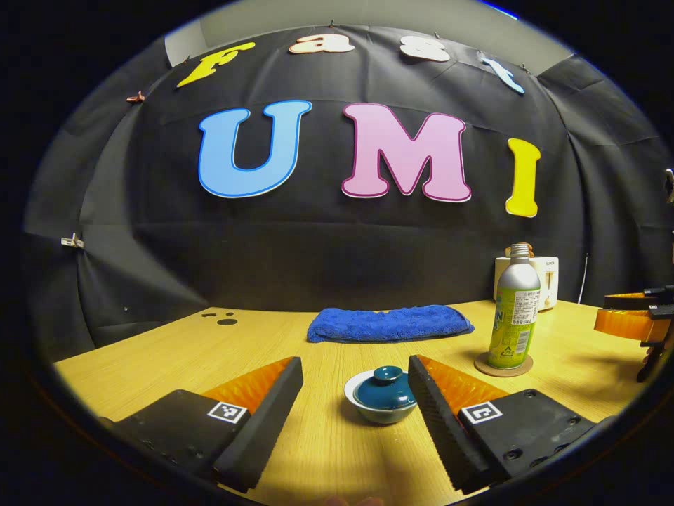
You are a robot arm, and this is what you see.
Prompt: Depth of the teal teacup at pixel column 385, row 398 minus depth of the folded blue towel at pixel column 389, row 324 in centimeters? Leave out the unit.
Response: -25.9

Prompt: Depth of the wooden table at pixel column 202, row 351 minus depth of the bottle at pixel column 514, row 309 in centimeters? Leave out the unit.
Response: 11.1

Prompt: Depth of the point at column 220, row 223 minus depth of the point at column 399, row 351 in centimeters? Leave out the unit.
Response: 22.0

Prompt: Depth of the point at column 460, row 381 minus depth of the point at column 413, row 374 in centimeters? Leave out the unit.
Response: -3.0

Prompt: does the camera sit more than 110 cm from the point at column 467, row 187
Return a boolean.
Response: false

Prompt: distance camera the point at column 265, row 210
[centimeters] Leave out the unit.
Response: 53.9

